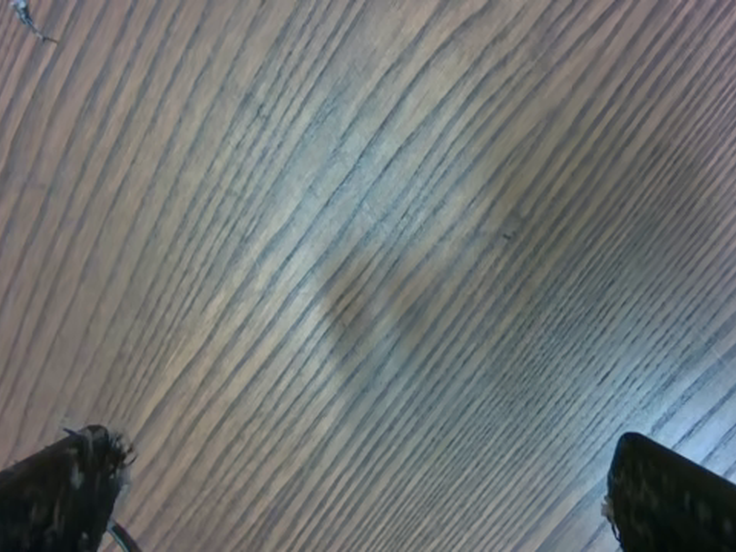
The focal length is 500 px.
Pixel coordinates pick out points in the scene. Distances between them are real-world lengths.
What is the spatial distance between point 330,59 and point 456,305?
10.5 centimetres

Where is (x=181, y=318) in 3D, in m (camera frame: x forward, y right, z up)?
(0.214, -0.080, -0.018)

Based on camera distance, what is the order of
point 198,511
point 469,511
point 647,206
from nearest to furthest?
1. point 647,206
2. point 469,511
3. point 198,511

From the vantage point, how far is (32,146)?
0.213 meters

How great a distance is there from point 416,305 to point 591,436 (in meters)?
0.084

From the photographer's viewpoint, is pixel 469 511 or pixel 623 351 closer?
pixel 623 351

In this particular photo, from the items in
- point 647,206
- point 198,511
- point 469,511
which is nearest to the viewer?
point 647,206

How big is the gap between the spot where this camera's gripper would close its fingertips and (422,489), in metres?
0.127

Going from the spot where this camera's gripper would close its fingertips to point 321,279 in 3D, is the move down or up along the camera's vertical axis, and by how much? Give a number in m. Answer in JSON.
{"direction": "up", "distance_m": 0.033}

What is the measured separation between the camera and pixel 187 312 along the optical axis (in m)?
0.213

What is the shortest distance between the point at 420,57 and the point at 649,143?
8.6cm

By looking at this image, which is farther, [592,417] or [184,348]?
[184,348]

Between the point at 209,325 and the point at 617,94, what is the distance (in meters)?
0.180

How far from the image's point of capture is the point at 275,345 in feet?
0.683

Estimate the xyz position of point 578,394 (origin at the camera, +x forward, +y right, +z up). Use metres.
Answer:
(0.190, 0.081, -0.046)

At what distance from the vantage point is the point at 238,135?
19.6 centimetres

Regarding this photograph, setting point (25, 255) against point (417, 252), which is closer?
point (417, 252)

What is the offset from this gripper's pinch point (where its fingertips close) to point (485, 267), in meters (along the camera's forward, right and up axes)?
(0.093, 0.044, 0.038)

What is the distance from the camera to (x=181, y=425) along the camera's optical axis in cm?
22.2

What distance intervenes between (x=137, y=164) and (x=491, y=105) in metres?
0.144

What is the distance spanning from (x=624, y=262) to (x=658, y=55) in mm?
72

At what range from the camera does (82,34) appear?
20.1 cm

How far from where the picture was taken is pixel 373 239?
19.4 cm

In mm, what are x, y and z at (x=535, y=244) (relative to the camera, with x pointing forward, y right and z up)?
(184, 62, 12)

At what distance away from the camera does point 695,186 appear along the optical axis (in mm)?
171

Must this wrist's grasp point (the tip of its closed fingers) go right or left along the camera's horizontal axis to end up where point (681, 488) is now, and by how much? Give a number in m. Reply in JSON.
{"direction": "right", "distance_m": 0.047}

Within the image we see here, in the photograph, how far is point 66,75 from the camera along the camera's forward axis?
205 mm
